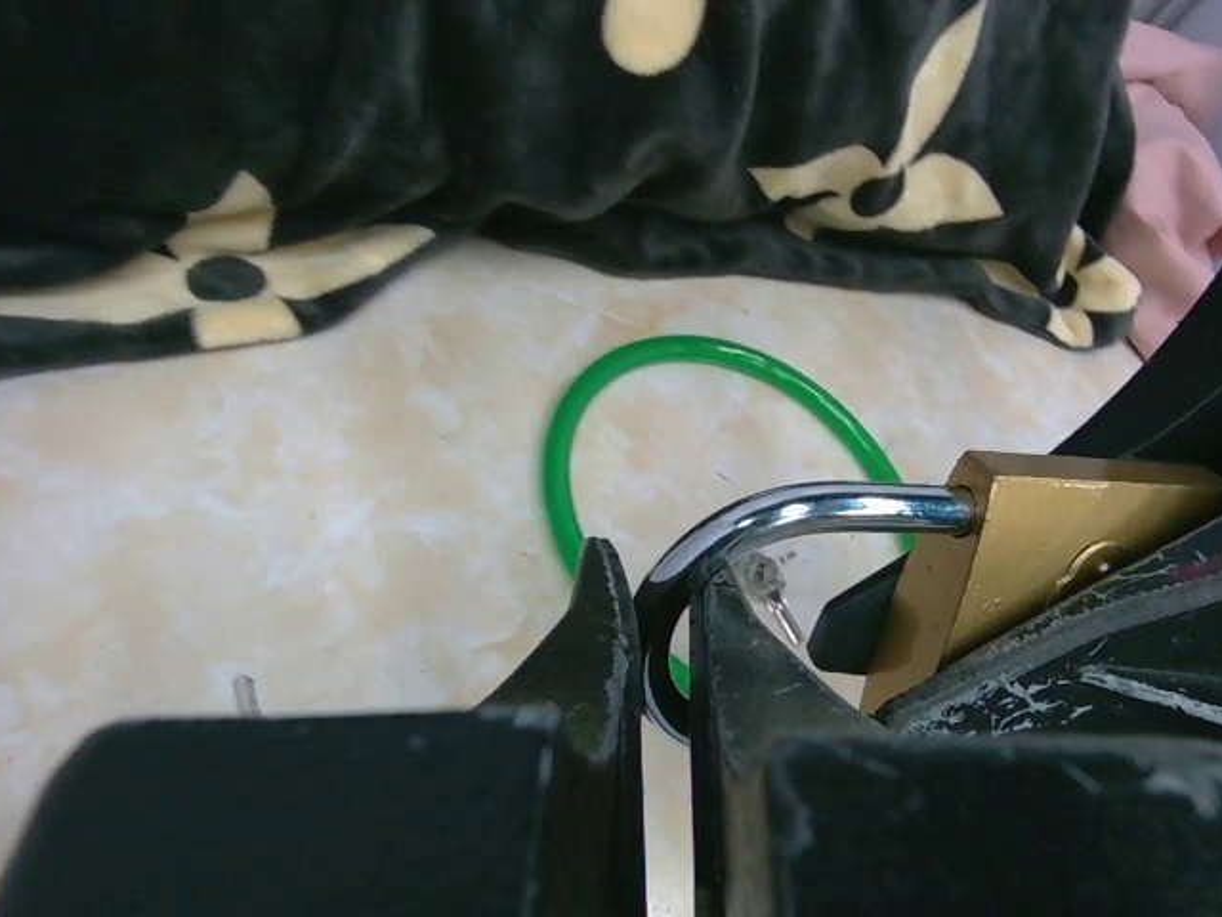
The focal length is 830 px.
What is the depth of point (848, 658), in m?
0.15
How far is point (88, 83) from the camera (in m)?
0.26
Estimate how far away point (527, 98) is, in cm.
30.9
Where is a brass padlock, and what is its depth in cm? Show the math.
Position in the image: (1077, 514)
Edges: (966, 455), (1049, 602)
Span in the image = √((1049 − 966)² + (602 − 455)²) = 169 px
Real span ≈ 2.8 cm
Distance = focal length × real span / span in the image = 830 × 2.8 / 169 = 13.8 cm
